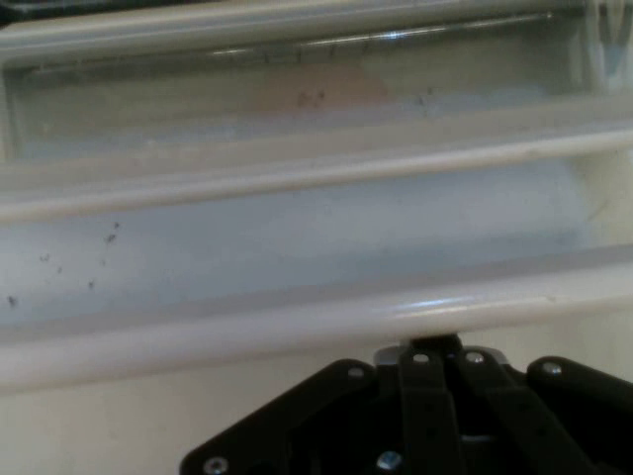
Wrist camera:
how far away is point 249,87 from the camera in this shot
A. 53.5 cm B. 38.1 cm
B.
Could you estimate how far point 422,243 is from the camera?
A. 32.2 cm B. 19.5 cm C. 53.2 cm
A.
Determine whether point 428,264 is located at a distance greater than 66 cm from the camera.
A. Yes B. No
B.
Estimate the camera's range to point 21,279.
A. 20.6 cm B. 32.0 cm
B.
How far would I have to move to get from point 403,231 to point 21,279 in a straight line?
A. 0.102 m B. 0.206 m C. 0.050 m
B.
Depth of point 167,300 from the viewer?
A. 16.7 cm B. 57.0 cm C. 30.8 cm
C.
